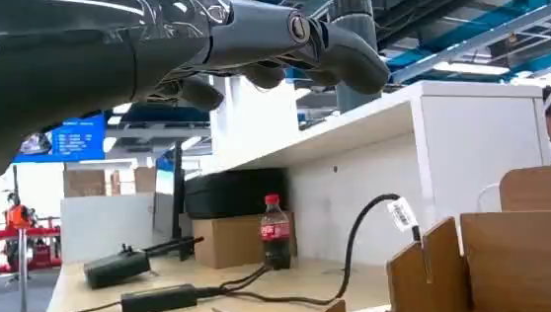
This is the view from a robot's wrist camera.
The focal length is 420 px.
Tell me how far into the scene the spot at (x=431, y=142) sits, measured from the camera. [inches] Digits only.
17.3

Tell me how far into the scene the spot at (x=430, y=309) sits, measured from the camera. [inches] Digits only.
7.8

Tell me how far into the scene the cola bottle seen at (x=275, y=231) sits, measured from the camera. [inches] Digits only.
32.3

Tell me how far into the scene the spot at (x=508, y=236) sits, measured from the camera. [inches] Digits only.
7.3

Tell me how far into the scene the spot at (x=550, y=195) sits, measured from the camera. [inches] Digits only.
7.6

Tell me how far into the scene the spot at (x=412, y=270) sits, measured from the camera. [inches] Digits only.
7.9

